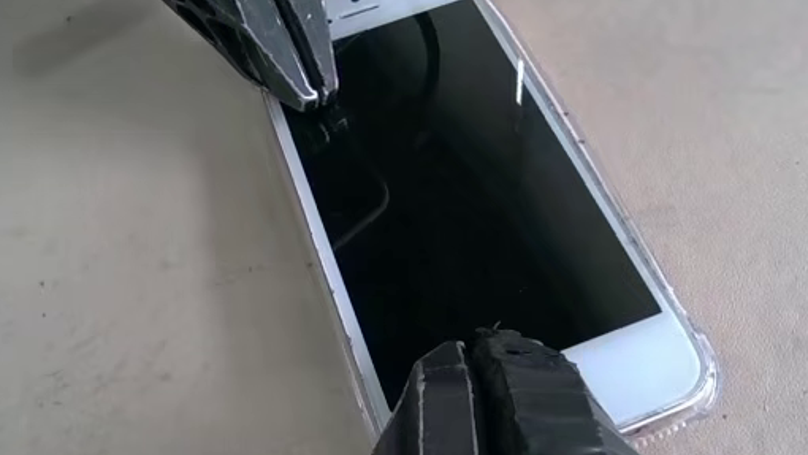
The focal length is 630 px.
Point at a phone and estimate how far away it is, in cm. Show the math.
Pixel: (461, 214)
Edges: (336, 310), (588, 154)
Apparent size = √((588 − 336)² + (310 − 154)²) = 296 px
Actual size ≈ 5.8 cm
Depth = focal length × actual size ÷ apparent size = 630 × 5.8 ÷ 296 = 12.3 cm
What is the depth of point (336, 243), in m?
0.118
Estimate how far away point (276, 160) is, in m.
0.132
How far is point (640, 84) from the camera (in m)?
0.132
